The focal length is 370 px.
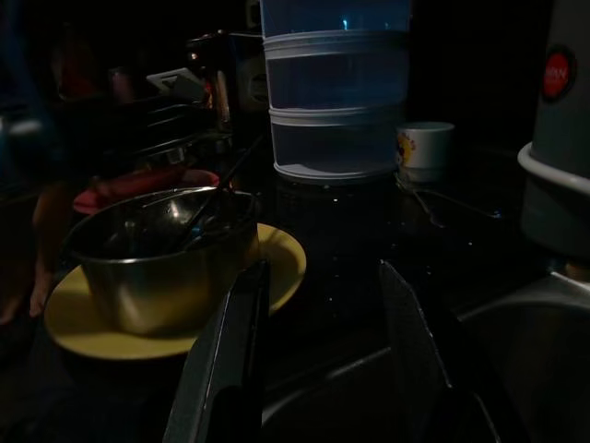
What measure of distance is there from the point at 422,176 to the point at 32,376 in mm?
498

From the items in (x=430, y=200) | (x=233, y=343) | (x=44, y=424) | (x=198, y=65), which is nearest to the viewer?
(x=233, y=343)

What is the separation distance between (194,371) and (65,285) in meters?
0.304

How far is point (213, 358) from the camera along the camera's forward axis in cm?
7.0

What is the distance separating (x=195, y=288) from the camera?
25.7 centimetres

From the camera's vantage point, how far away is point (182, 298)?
254 millimetres

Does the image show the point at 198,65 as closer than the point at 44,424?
No

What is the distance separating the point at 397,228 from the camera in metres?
0.426

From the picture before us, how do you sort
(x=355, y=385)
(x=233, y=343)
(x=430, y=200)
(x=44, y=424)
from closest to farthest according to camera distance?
(x=233, y=343), (x=44, y=424), (x=355, y=385), (x=430, y=200)

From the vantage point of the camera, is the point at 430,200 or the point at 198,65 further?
the point at 198,65

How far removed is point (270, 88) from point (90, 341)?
0.481 metres

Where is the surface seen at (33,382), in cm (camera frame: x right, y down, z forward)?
(-17.0, 11.1, 24.2)

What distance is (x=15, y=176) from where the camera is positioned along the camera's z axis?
231mm

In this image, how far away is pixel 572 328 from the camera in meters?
0.315

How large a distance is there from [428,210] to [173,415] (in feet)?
1.443

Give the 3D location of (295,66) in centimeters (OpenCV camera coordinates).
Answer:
(-0.1, -21.7, 56.4)

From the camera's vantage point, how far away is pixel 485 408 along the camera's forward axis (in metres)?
0.063

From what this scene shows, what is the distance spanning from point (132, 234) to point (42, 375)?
125 mm

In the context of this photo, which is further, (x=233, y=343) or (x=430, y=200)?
(x=430, y=200)

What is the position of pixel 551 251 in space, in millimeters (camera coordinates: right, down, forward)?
(240, 38, 352)

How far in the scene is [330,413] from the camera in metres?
0.262

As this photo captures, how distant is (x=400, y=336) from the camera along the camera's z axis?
0.092 metres

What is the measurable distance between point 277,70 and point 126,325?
0.455 meters
